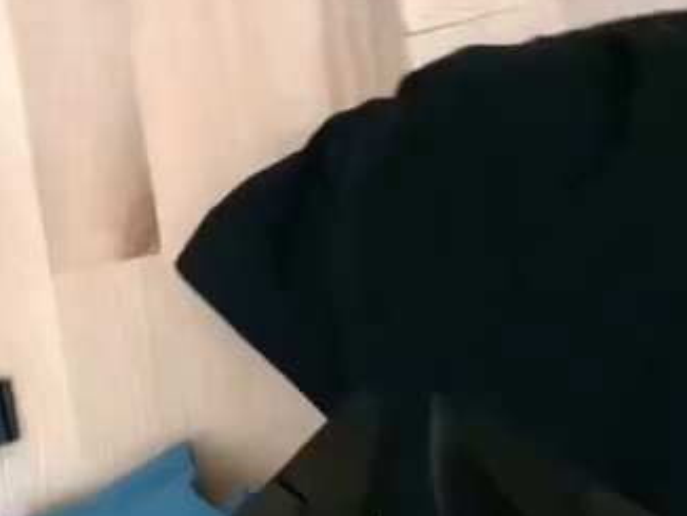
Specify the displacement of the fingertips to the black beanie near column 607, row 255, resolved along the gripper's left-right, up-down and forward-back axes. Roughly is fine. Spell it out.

Right five centimetres, up one centimetre, forward five centimetres

